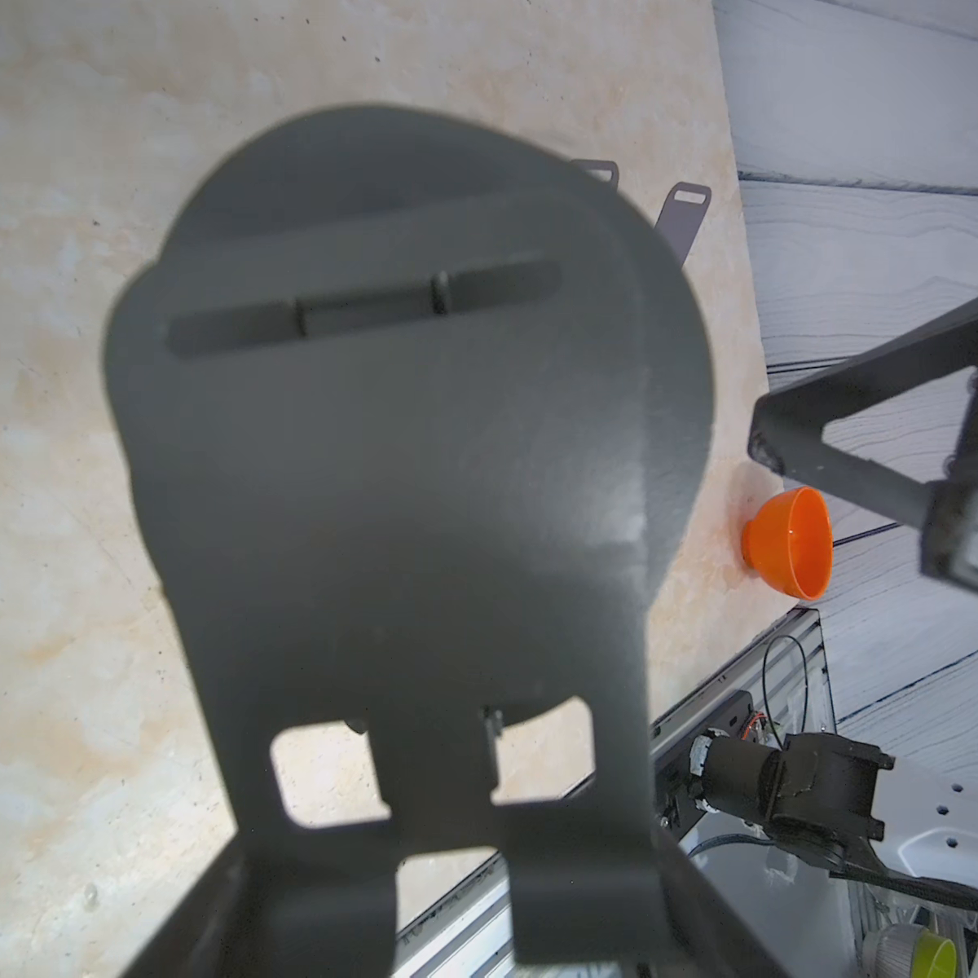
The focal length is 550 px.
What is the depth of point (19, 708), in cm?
22.5
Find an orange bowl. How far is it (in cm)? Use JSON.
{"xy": [786, 538], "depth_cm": 54.6}
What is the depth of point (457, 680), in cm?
6.7
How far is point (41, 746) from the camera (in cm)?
22.9
